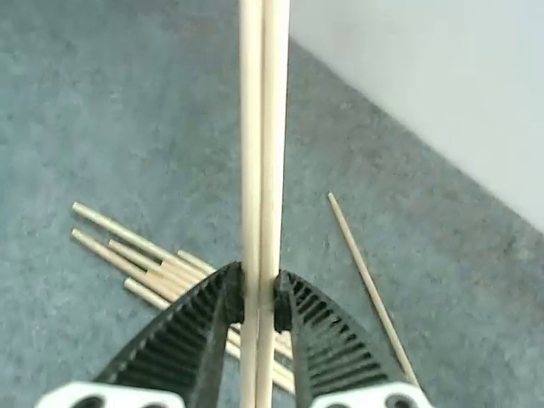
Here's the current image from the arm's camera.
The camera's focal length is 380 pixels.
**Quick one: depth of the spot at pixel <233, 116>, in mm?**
Roughly 443mm.

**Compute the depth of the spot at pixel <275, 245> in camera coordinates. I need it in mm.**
Roughly 125mm.

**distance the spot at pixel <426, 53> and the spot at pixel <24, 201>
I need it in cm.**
Roughly 42cm.

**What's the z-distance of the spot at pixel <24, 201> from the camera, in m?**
Roughly 0.33m.

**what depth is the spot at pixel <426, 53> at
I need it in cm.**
Roughly 42cm.

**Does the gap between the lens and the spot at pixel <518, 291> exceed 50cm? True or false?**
False.

